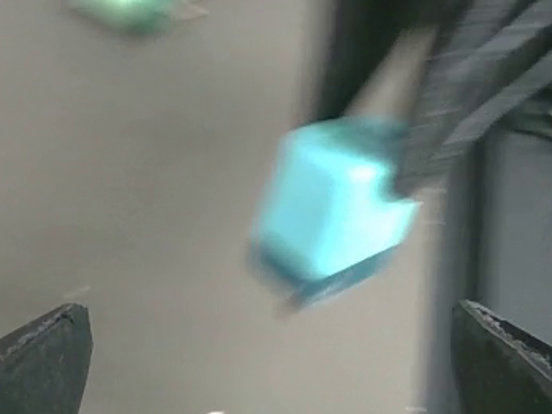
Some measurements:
the teal plug at (330, 226) width (real) (m) = 0.039
the teal plug at (330, 226) observed depth (m) = 0.161
